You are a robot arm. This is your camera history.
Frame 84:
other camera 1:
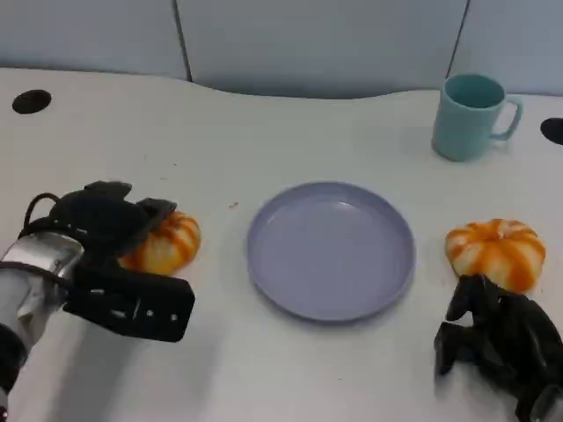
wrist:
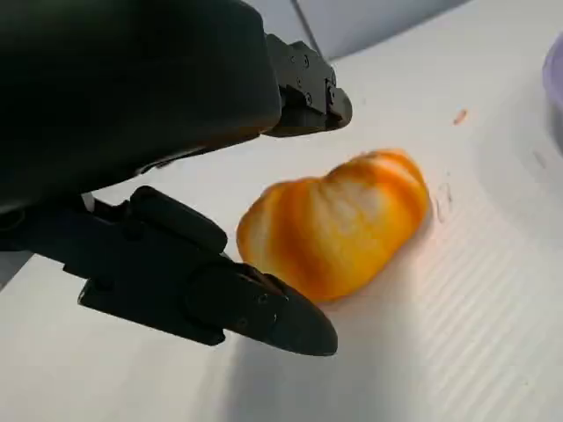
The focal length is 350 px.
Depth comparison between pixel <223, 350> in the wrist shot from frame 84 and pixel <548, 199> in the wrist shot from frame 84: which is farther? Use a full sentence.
Depth comparison of pixel <223, 350> in the wrist shot from frame 84 and pixel <548, 199> in the wrist shot from frame 84: the farther is pixel <223, 350> in the wrist shot from frame 84.
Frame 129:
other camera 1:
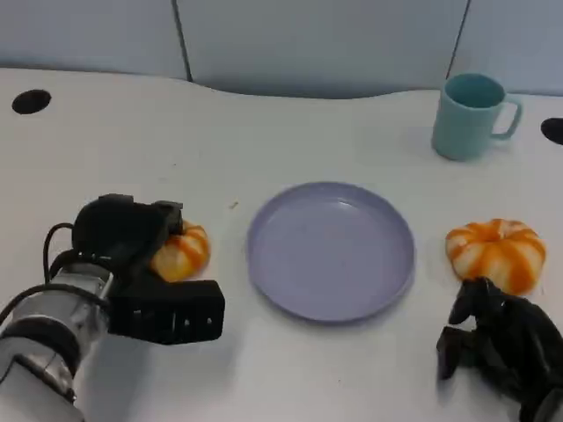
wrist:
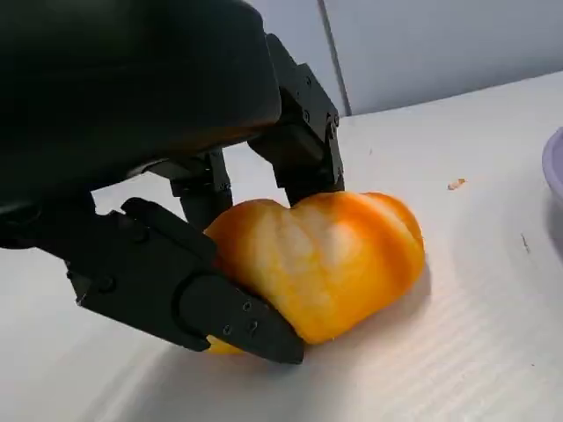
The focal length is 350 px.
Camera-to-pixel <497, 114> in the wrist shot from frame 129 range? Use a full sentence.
The distance from the camera to pixel <497, 114> in the wrist shot from frame 129 is 12.0 inches.
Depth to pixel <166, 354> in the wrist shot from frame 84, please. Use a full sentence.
Pixel <166, 354> in the wrist shot from frame 84 lies at roughly 8.3 inches from the camera.
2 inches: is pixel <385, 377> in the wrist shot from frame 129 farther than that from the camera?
Yes
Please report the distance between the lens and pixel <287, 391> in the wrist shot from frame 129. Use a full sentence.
The camera's distance to pixel <287, 391> in the wrist shot from frame 129 comes out to 4.9 inches.
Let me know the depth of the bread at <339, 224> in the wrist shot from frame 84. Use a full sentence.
Measured from the camera, the bread at <339, 224> in the wrist shot from frame 84 is 6.0 inches away.
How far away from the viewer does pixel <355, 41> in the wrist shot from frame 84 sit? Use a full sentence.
The z-distance from the camera to pixel <355, 41> in the wrist shot from frame 84 is 16.8 inches.
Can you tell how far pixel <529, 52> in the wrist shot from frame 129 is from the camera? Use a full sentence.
Along the camera's viewing axis, pixel <529, 52> in the wrist shot from frame 129 is 14.0 inches out.
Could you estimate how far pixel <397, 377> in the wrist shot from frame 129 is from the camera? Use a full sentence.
The depth at pixel <397, 377> in the wrist shot from frame 129 is 4.6 inches.
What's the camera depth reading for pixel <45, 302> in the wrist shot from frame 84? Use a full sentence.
From where the picture was taken, pixel <45, 302> in the wrist shot from frame 84 is about 14.1 inches away.
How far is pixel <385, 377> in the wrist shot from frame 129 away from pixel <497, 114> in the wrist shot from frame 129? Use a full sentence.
The actual distance between pixel <385, 377> in the wrist shot from frame 129 and pixel <497, 114> in the wrist shot from frame 129 is close to 11.1 inches.
